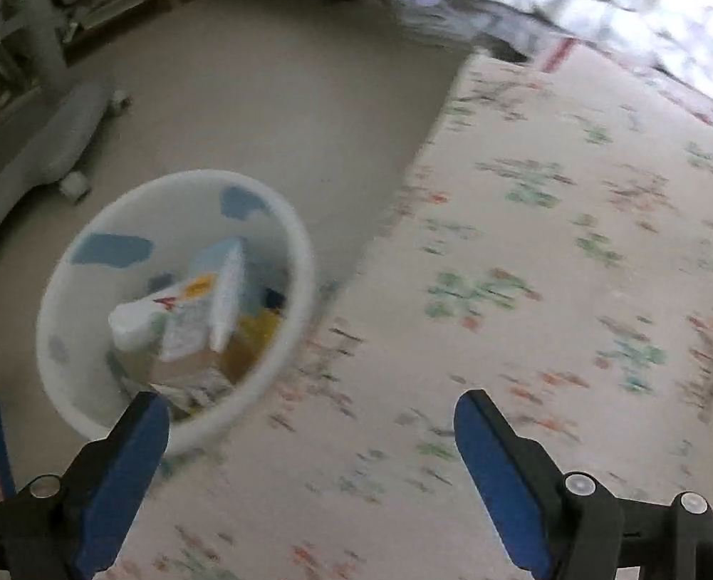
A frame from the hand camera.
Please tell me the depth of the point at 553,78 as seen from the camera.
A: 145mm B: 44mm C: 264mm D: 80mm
C
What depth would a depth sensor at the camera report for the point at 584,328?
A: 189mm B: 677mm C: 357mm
A
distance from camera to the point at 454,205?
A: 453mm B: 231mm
B
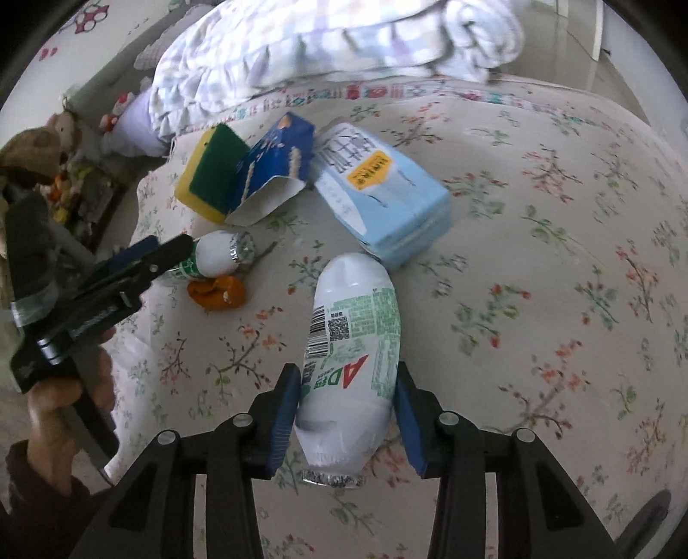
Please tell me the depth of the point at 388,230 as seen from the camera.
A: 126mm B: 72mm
A
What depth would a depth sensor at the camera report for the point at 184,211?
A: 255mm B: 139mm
A
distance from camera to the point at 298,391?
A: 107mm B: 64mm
A
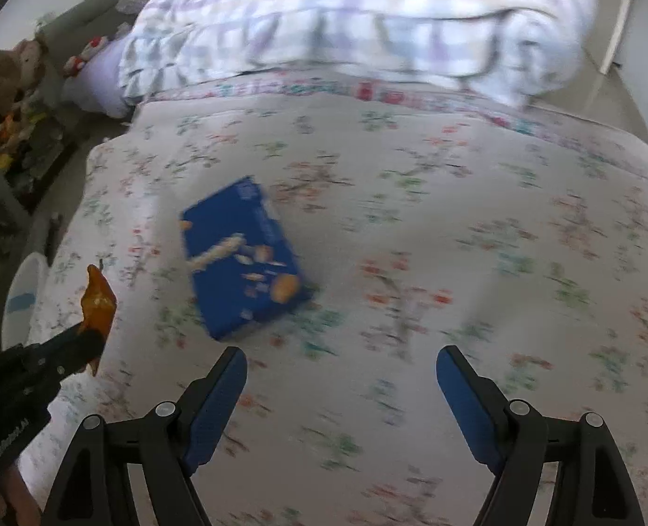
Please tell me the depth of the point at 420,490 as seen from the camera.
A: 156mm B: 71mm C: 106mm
C
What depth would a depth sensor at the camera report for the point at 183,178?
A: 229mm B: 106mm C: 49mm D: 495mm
A
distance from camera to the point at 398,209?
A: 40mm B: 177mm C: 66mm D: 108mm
B
